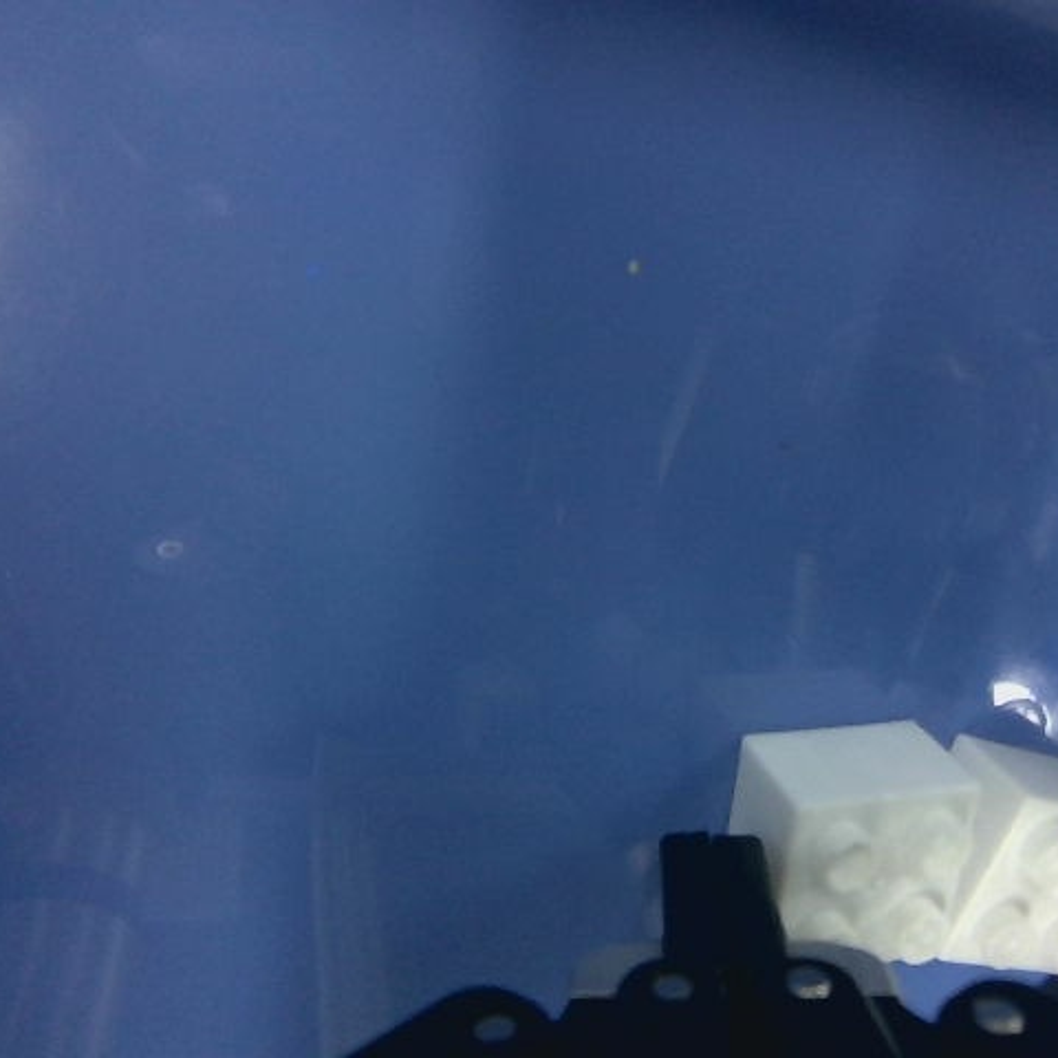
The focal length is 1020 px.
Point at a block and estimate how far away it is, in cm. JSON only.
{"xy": [860, 814], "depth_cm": 14.8}
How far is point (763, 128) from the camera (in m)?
0.127
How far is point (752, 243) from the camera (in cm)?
13.2
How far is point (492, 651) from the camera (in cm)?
14.1
